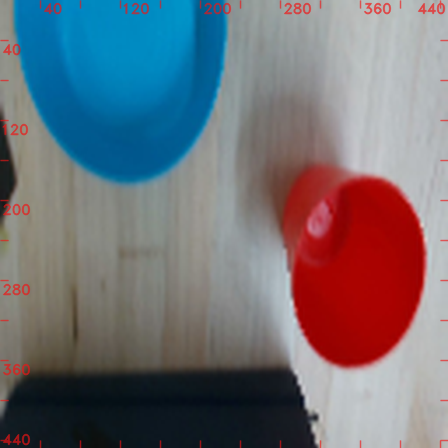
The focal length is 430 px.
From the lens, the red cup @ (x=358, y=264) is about 10.7 inches away.
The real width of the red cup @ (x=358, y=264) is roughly 3.1 inches.
